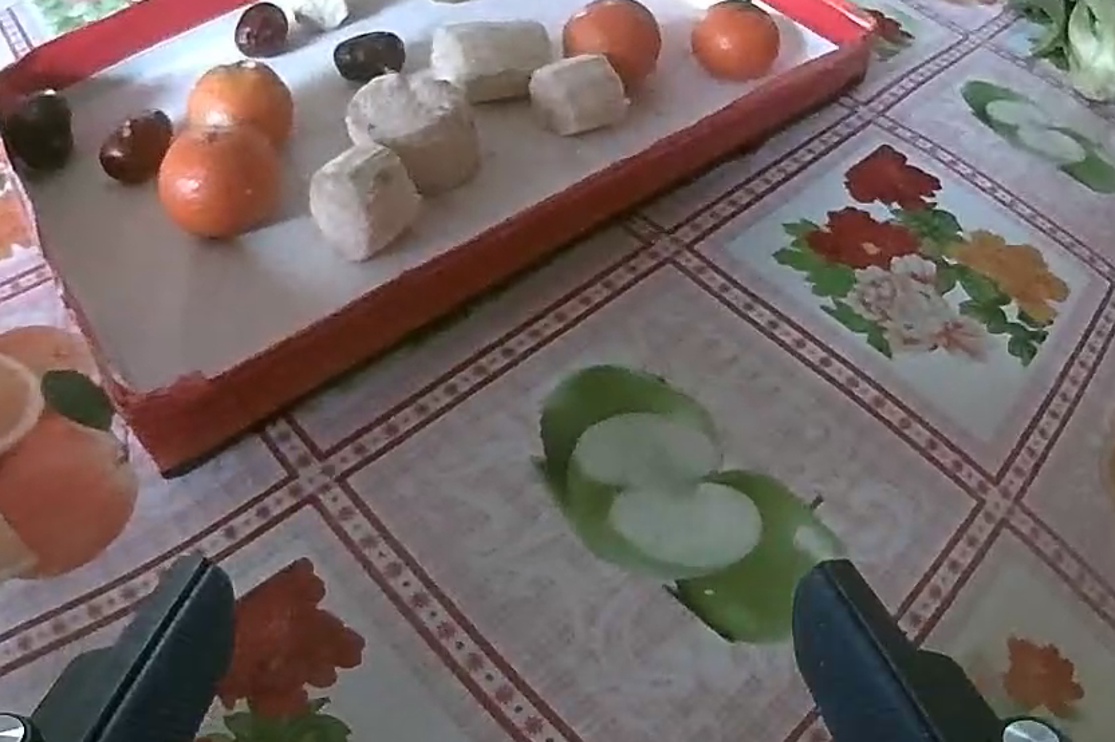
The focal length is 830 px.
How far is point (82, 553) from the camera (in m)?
0.171
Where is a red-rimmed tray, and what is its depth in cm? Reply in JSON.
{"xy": [203, 338], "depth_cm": 21.5}
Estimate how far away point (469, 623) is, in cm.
16.8
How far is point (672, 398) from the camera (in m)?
0.207
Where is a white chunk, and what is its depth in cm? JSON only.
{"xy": [366, 198], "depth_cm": 22.0}
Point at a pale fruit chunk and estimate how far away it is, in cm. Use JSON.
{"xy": [575, 95], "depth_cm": 25.6}
